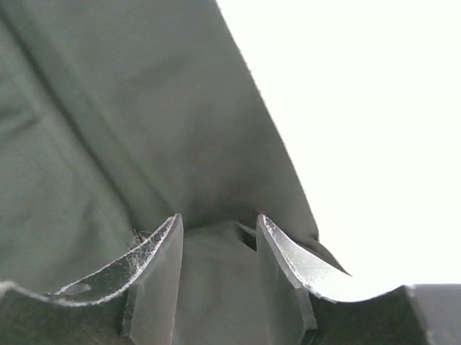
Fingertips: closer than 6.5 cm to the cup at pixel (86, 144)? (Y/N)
Not visible.
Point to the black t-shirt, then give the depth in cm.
(79, 128), 19.7 cm
